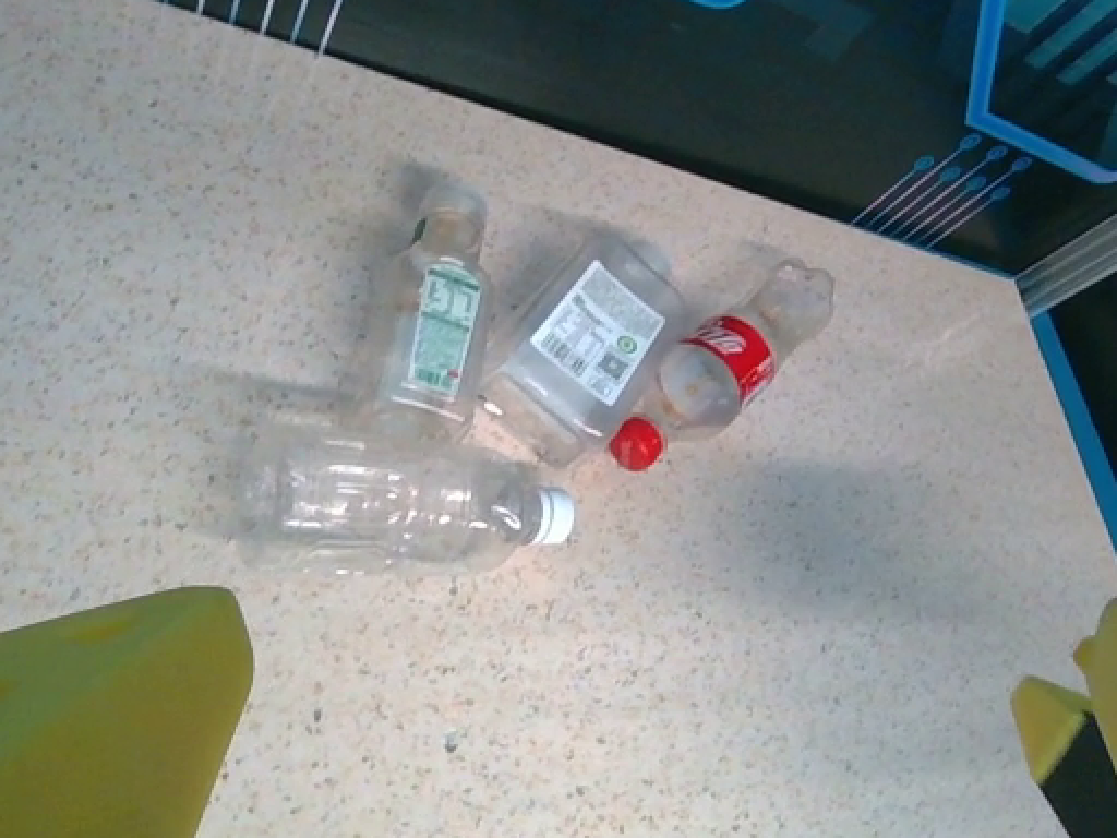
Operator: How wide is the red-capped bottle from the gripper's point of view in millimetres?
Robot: approximately 59 mm
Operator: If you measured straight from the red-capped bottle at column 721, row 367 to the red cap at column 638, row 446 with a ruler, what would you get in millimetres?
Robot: approximately 78 mm
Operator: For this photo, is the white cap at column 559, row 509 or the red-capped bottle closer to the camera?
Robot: the white cap
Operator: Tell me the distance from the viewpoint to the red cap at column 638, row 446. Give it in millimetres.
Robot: approximately 494 mm
